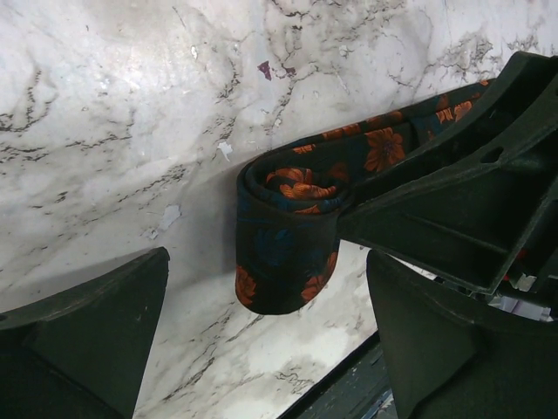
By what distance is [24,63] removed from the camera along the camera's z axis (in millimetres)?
111

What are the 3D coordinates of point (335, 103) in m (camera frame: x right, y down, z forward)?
(0.032, -0.067, 0.208)

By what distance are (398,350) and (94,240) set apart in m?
0.118

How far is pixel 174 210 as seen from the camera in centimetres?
15.3

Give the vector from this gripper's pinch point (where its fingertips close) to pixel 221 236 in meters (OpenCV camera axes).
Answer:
(-0.024, -0.008, 0.022)

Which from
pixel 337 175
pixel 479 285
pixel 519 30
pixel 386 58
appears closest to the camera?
pixel 479 285

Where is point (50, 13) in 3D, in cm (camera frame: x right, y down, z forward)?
(-7.7, -6.7, 11.3)

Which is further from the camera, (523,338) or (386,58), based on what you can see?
(386,58)

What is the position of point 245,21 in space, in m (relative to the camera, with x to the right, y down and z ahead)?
(-0.017, -0.090, 0.160)

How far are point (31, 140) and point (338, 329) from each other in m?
0.214

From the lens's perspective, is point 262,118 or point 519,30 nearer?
point 262,118

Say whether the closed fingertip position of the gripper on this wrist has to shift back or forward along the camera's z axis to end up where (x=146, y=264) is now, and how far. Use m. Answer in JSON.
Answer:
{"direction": "back", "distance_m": 0.025}

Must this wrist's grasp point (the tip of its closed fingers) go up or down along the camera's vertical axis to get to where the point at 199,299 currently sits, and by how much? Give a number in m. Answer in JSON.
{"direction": "down", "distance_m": 0.024}

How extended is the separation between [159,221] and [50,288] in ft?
0.155

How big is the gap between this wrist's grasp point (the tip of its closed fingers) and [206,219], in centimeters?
3.7

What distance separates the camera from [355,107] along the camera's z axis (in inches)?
8.67

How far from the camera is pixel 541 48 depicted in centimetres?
43.4

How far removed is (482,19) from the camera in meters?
0.315

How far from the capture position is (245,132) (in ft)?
0.558

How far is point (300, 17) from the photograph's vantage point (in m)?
0.180

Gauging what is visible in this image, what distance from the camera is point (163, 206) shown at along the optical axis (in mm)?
149

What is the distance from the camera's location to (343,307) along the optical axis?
248 mm

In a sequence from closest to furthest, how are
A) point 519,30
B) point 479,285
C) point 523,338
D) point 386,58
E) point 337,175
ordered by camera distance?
point 523,338 → point 479,285 → point 337,175 → point 386,58 → point 519,30

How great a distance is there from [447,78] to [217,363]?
28.6 centimetres

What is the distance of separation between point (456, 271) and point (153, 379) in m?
0.155

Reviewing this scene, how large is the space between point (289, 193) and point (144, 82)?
0.243 feet

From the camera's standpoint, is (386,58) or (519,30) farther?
(519,30)
